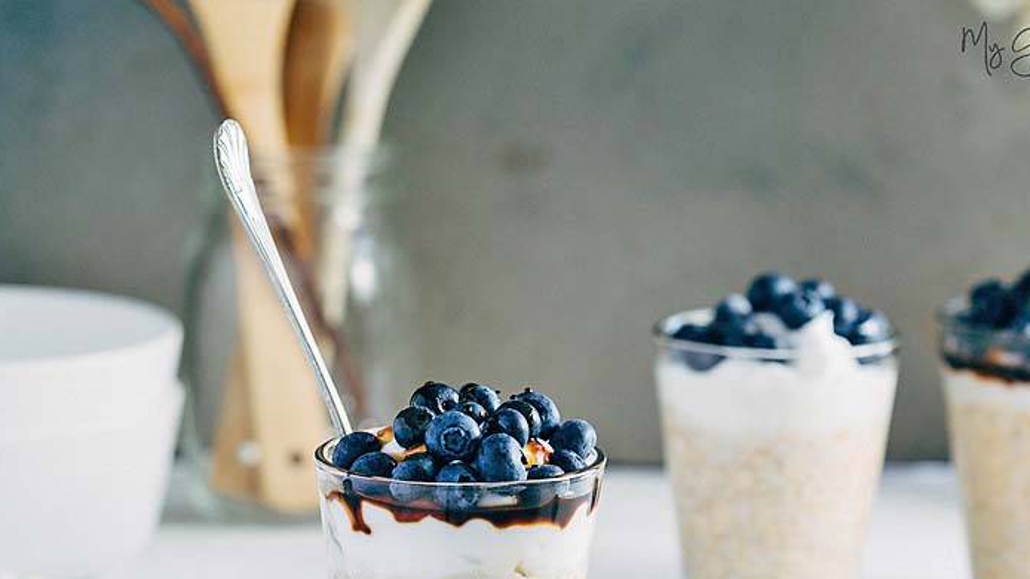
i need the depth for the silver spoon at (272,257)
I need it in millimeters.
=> The depth is 877 mm.
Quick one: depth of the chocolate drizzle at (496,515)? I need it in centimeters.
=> The depth is 80.2 cm.
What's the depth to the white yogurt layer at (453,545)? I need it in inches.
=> Approximately 31.5 in.
